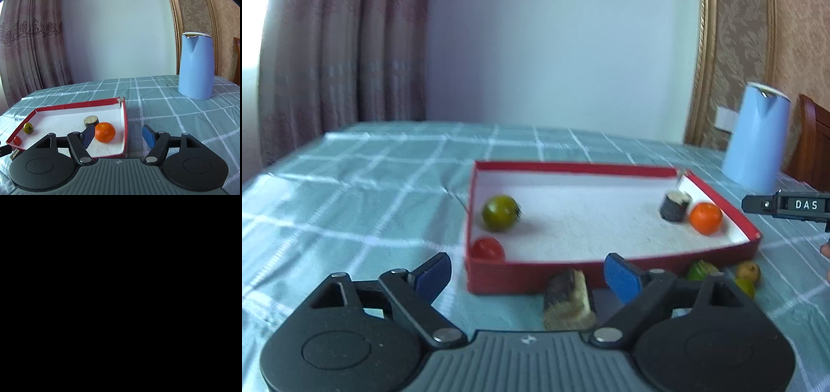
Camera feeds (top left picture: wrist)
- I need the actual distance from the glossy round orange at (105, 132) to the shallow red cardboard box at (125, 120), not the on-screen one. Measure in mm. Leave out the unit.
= 48
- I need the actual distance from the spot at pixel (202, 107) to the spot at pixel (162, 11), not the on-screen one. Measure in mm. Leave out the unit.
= 911
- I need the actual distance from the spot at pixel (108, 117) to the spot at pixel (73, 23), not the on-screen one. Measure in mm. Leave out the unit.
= 1264
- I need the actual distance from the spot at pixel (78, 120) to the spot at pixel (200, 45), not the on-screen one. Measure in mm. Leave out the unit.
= 434
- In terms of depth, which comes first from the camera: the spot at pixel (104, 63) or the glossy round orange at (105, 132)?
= glossy round orange at (105, 132)
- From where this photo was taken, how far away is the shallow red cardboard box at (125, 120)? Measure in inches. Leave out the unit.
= 8.9
